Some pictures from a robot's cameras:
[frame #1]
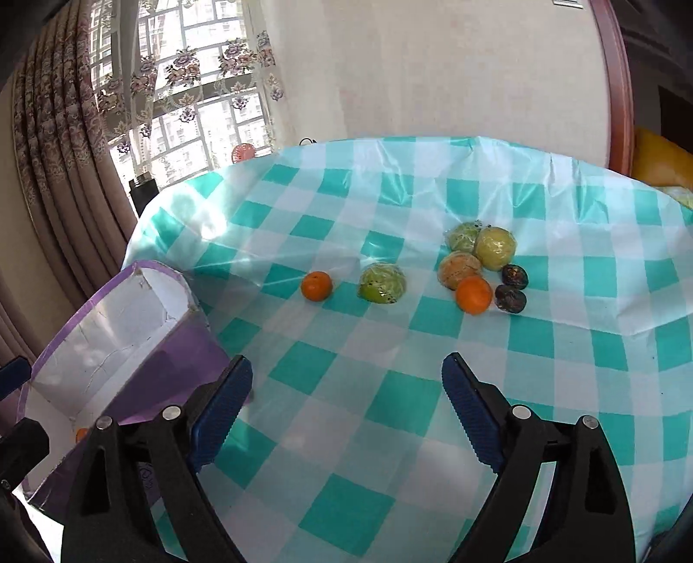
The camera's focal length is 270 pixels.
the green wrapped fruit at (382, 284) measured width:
5.8 centimetres.
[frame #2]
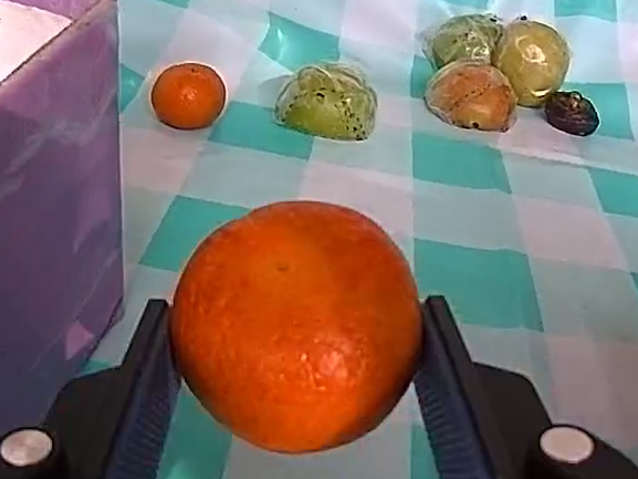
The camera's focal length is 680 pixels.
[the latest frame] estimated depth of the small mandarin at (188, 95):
36.5 centimetres.
